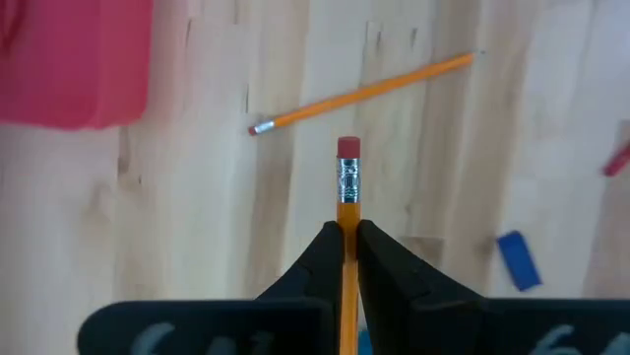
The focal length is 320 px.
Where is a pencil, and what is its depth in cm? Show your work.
Pixel: (384, 87)
Edges: (249, 131), (474, 56)
Span in the image = sqrt((474 - 249)^2 + (131 - 56)^2) = 237 px
Real span ≈ 18.0 cm
Distance = focal length * real span / span in the image = 320 * 18.0 / 237 = 24.3 cm
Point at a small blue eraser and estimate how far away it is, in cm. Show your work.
Pixel: (513, 246)
Edges: (507, 234), (530, 288)
Span in the image = sqrt((530 - 507)^2 + (288 - 234)^2) = 59 px
Real span ≈ 4.9 cm
Distance = focal length * real span / span in the image = 320 * 4.9 / 59 = 26.6 cm
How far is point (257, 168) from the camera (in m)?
0.245
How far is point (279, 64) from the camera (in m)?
0.238
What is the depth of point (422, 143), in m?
0.251
